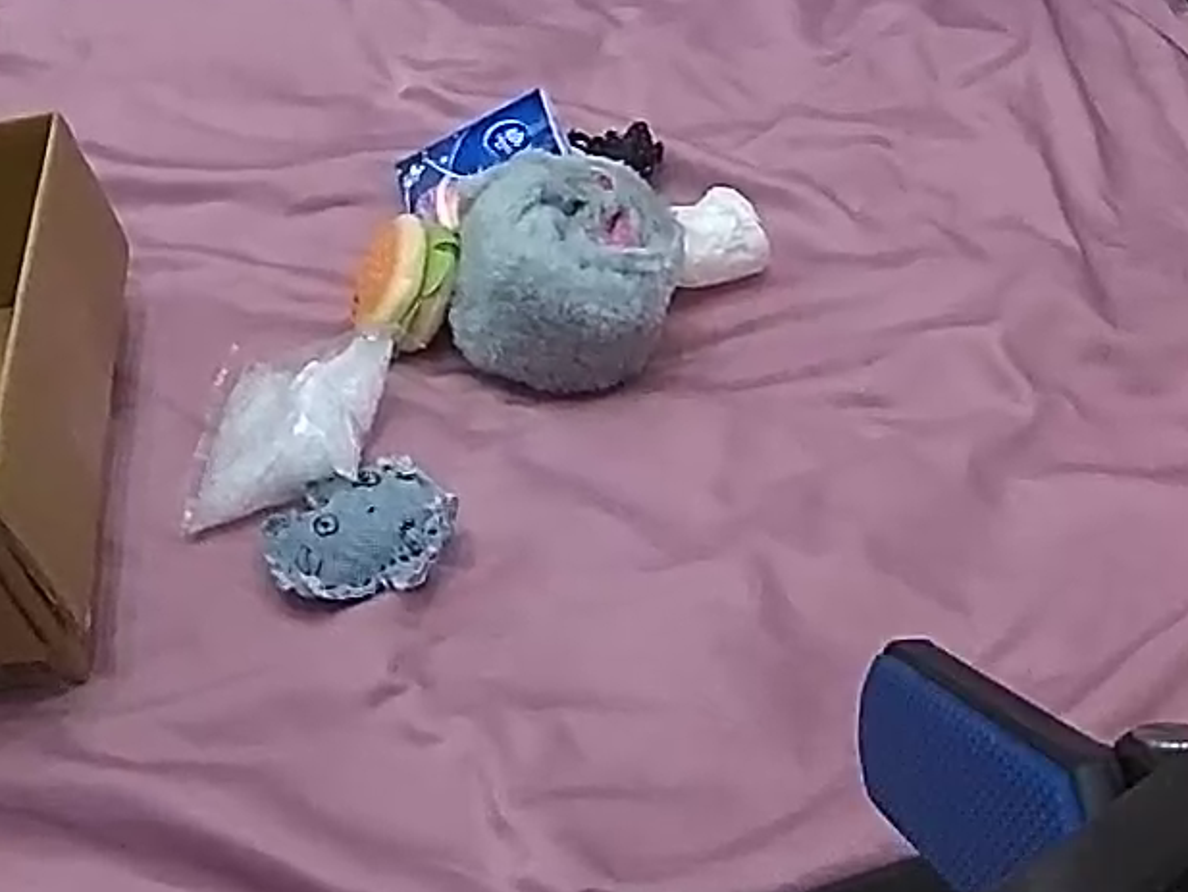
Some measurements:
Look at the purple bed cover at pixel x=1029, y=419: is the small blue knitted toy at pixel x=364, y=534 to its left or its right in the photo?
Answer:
Left
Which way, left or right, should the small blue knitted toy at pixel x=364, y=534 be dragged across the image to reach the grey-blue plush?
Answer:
Right
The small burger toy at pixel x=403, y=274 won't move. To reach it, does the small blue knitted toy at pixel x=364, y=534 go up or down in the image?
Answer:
Up
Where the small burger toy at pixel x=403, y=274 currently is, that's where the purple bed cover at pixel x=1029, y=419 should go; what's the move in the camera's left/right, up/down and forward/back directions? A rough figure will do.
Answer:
9 in to the left, 2 in up and 2 in forward
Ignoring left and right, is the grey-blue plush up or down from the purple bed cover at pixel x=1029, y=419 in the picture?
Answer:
Up
